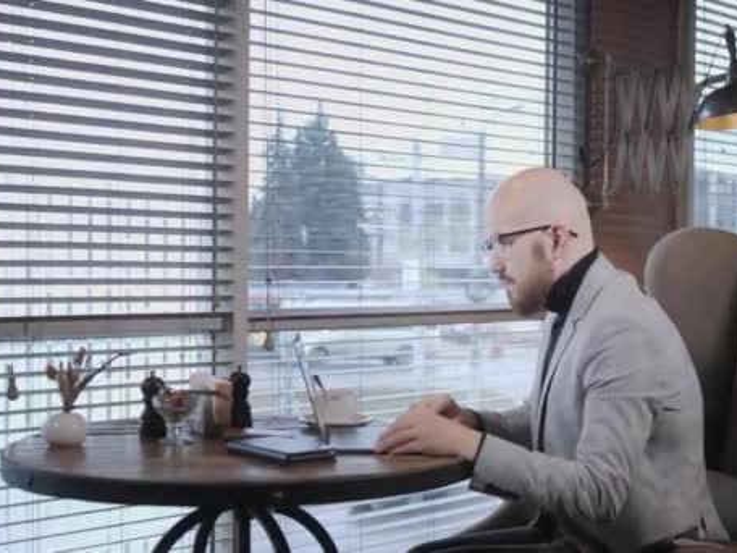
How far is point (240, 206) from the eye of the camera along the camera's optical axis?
3.07 meters

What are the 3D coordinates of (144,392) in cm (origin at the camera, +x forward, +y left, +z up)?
(230, 50, -26)

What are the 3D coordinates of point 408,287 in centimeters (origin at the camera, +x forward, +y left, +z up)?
(362, -14, -4)

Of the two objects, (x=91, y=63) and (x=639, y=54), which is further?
(x=639, y=54)

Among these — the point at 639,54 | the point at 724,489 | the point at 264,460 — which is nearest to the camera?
the point at 264,460

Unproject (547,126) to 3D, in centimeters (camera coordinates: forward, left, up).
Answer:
(415, -72, 60)

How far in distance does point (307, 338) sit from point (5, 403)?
101cm

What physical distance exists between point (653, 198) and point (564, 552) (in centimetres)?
262

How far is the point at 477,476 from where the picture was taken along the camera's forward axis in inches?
79.3

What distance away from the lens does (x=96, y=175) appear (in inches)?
110

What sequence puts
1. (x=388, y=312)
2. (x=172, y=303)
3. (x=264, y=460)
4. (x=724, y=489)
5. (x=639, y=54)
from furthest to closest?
(x=639, y=54) → (x=388, y=312) → (x=172, y=303) → (x=724, y=489) → (x=264, y=460)

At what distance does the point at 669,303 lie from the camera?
2719 millimetres

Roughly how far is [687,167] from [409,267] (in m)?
1.63

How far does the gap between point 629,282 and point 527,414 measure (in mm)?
491

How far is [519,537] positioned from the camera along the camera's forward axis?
227 cm

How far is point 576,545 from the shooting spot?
2.16 m

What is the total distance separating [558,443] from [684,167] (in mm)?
2626

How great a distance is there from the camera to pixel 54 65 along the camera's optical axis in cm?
272

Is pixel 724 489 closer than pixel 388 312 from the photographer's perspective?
Yes

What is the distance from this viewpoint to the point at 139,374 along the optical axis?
2878 millimetres

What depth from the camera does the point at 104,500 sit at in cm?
182

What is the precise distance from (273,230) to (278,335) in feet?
1.08
